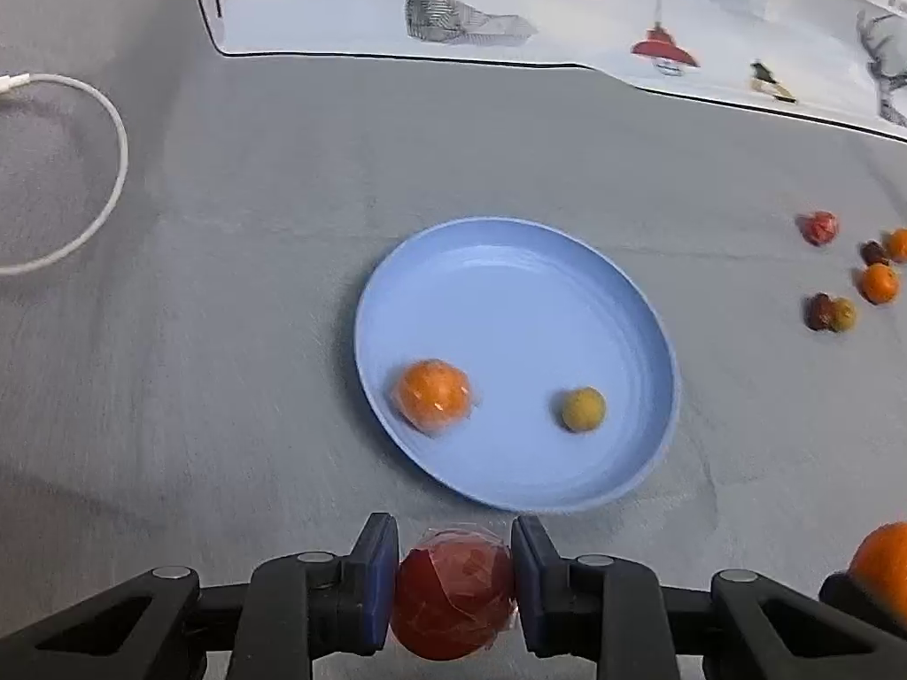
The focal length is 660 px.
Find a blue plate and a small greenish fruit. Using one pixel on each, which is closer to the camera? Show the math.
Blue plate: at (523, 276), depth ≈ 43.0 cm
Small greenish fruit: at (582, 409), depth ≈ 37.8 cm
Depths: 37.8 < 43.0
Closer: small greenish fruit
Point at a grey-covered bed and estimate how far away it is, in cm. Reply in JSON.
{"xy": [213, 329], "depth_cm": 36.4}
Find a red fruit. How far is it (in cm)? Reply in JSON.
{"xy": [452, 595], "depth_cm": 12.3}
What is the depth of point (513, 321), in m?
0.413
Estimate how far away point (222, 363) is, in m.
0.358
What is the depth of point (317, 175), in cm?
44.5
